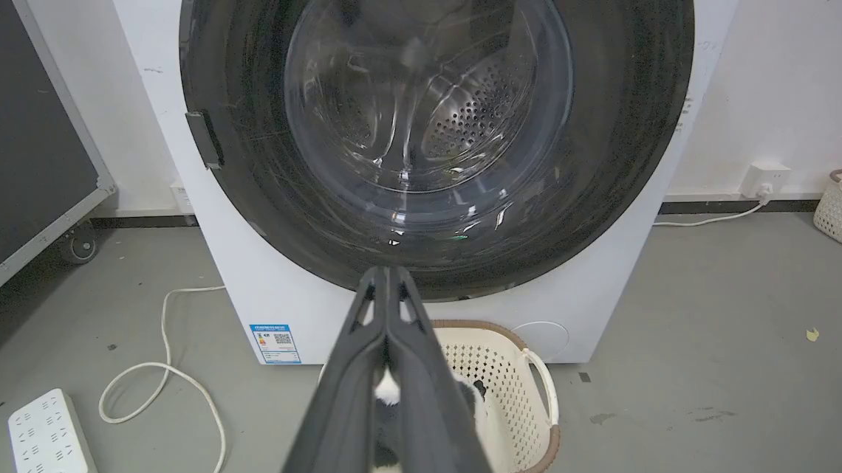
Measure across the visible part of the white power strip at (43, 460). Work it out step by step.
Physical size ≈ 11.1 cm
Edges: (16, 470), (87, 444)
Apparent size = √((87 - 16)² + (470 - 444)²) = 76 px
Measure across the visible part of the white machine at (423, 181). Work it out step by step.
Physical size ≈ 59.8 cm
Edges: (184, 181), (669, 181)
Apparent size = 669 - 184 = 485 px
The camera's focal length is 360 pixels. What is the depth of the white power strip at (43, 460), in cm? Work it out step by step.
Distance from the camera = focal length × physical size / apparent size = 360 × 11.1 / 76 = 52.6 cm
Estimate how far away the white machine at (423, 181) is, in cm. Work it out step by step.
Distance from the camera = focal length × physical size / apparent size = 360 × 59.8 / 485 = 44.4 cm
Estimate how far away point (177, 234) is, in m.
1.137
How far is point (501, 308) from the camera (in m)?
0.564
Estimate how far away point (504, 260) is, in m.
0.449
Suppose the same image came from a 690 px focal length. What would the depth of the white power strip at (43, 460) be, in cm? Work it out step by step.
Distance from the camera = focal length × physical size / apparent size = 690 × 11.1 / 76 = 100.8 cm
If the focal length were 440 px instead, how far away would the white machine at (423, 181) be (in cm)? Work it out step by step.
Distance from the camera = focal length × physical size / apparent size = 440 × 59.8 / 485 = 54.3 cm
